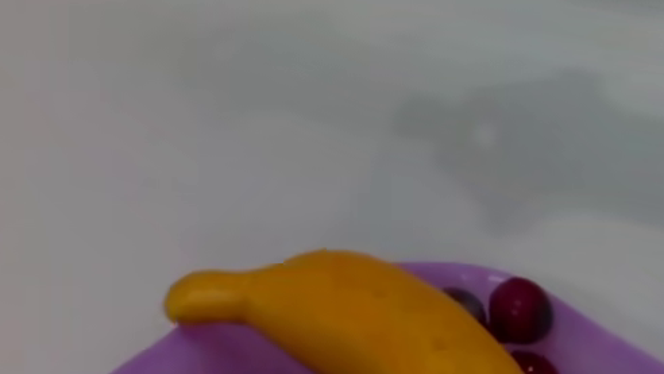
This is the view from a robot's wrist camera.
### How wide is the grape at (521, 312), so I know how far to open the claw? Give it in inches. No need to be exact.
Something like 1 in.

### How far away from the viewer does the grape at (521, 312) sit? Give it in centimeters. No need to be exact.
Its depth is about 31 cm.

